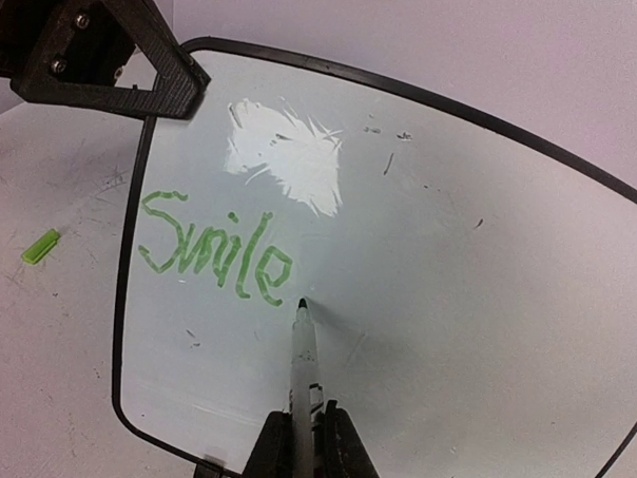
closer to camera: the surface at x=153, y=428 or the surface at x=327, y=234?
The surface at x=327, y=234
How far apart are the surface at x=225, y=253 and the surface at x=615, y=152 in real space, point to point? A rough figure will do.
24 inches
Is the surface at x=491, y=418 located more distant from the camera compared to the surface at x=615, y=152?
No
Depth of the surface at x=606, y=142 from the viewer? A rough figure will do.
17 inches
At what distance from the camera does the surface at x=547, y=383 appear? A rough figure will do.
5 inches
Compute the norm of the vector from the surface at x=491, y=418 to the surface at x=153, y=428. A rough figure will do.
7 inches
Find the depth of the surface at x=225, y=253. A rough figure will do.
6 inches
